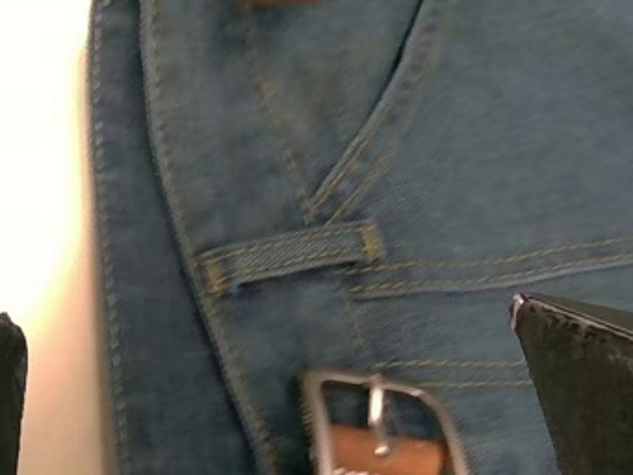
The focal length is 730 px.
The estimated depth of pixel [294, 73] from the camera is 22.4cm.
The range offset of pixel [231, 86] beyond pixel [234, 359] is 3.9cm.
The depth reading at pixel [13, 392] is 8.9cm.
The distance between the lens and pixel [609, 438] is 8.1cm.
